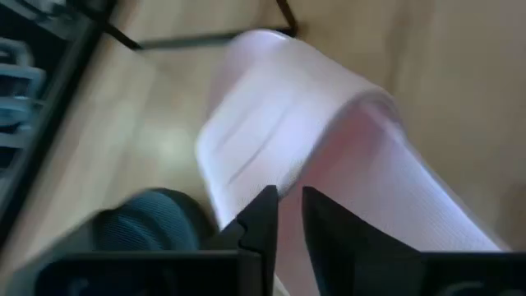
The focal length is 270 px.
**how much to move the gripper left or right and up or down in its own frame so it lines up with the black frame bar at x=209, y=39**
6.2 centimeters left, 6.8 centimeters up

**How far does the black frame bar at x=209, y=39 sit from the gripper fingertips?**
approx. 19.1 centimeters

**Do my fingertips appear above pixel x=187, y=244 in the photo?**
yes

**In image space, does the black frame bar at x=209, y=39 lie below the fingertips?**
no

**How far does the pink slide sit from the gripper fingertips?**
approx. 2.8 centimeters

